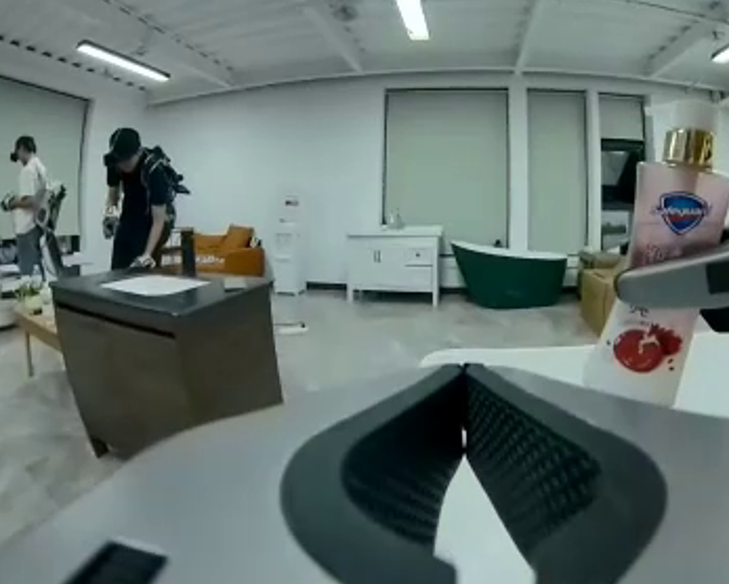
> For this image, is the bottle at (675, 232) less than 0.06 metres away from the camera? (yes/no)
no
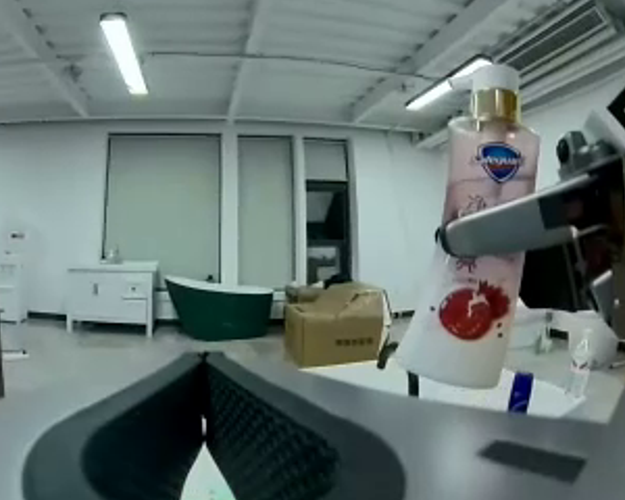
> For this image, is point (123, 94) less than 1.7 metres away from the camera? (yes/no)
no
